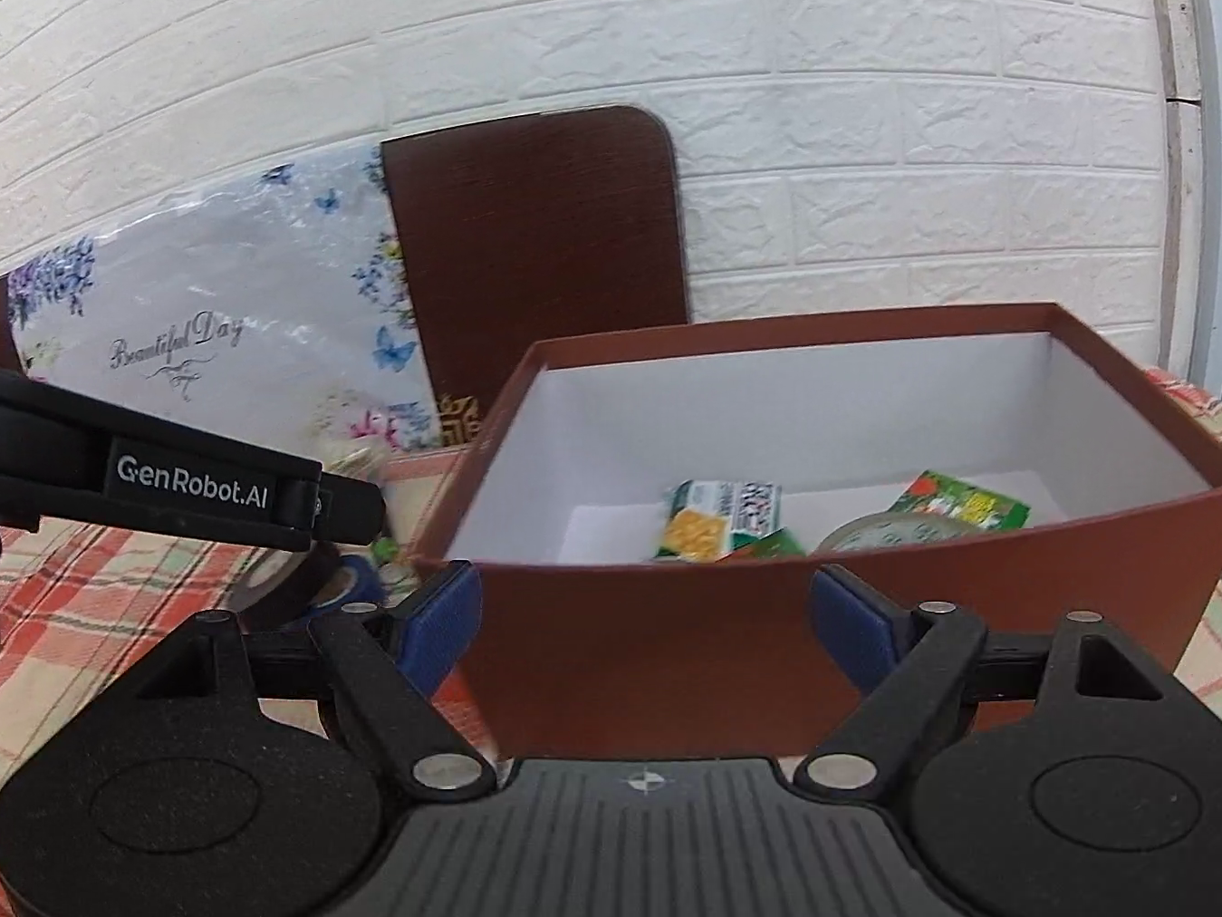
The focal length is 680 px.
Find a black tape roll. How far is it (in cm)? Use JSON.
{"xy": [277, 586], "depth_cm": 29.6}
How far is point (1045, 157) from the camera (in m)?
0.469
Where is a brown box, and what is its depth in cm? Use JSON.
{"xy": [604, 651], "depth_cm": 19.2}
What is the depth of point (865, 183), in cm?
47.9
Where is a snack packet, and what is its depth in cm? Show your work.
Position in the image: (715, 520)
Opposite edges: (669, 520), (778, 524)
Apparent span = sqrt((778 - 669)^2 + (524 - 520)^2) = 109 px
Real span ≈ 5.3 cm
Distance from the camera = focal length * real span / apparent span = 680 * 5.3 / 109 = 33.1 cm
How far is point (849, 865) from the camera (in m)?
0.044
